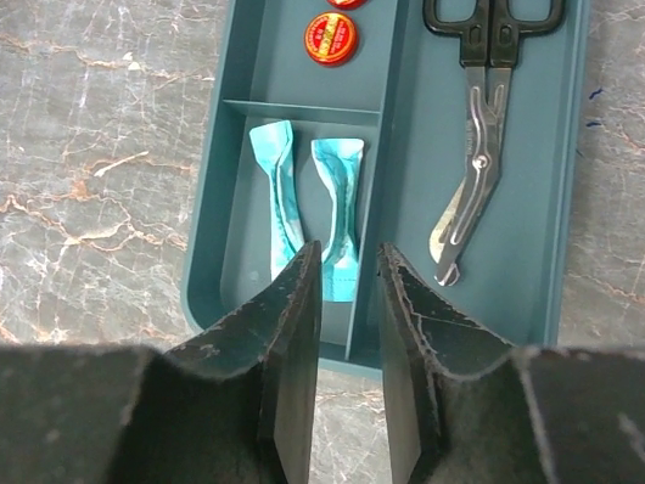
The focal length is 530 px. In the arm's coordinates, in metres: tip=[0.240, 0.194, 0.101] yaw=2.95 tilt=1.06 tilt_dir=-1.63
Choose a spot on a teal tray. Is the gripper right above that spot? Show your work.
Teal tray: pixel (559, 144)
Spot straight below the gripper: (397, 261)
Error right in the picture ≈ 0.069 m
Error up in the picture ≈ 0.046 m
Picture right, in the arm's axes = (cos(yaw), sin(yaw)) = (cos(2.95), sin(2.95)) = (-0.982, 0.190)
Picture up, in the arm's axes = (-sin(yaw), cos(yaw)) = (-0.190, -0.982)
Move = error right × picture right + error up × picture up = 0.069 × (-0.982, 0.190) + 0.046 × (-0.190, -0.982) = (-0.076, -0.032) m
New position = tip + move = (0.240, 0.194) + (-0.076, -0.032) = (0.164, 0.162) m
Distance to move = √((-0.076)² + (-0.032)²) = 0.082 m
Lined up (within 0.02 m)? 0.082 ≥ 0.02, so no
